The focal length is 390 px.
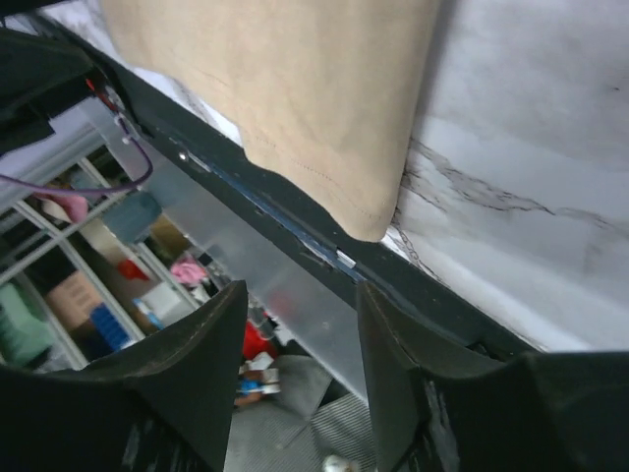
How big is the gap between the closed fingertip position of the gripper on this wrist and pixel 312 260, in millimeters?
161

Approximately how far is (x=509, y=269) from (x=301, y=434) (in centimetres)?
93.2

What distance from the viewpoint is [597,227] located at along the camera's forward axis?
0.106 meters

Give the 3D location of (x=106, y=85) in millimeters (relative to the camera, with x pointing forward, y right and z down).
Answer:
(393, -217, -157)

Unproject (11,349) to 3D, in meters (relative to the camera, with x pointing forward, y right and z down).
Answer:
(2.232, -1.791, 0.652)

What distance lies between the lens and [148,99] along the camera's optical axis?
0.346m

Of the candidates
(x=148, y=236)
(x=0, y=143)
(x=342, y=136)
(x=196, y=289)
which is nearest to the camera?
(x=342, y=136)

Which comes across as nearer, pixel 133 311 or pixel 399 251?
pixel 399 251

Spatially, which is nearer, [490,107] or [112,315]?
[490,107]

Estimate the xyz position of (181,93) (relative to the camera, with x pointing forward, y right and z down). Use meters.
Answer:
(0.274, -0.097, -0.103)

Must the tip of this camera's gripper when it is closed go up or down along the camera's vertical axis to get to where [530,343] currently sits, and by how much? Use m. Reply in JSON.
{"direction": "down", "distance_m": 0.027}

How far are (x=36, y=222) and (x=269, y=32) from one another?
286.1 cm

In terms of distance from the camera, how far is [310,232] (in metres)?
0.282

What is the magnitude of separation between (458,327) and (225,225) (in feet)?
1.097

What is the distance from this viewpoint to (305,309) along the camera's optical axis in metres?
0.476

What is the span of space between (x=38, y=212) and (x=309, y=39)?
9.652 ft

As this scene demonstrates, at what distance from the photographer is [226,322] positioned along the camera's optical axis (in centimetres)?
11.2

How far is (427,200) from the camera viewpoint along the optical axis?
0.504 ft

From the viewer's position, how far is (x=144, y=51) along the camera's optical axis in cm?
24.3

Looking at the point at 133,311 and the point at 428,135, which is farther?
the point at 133,311

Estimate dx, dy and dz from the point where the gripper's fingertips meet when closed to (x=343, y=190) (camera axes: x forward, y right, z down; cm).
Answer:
(2.7, 1.8, -4.1)

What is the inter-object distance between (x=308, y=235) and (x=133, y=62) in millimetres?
167

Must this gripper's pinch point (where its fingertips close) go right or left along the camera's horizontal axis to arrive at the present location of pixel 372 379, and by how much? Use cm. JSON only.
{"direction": "right", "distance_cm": 2.2}

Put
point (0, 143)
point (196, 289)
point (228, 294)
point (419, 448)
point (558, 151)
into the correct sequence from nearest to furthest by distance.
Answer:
point (419, 448)
point (558, 151)
point (228, 294)
point (0, 143)
point (196, 289)

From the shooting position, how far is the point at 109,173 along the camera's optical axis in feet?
8.590

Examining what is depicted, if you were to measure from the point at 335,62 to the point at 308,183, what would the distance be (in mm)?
70

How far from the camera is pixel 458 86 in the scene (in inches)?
4.21
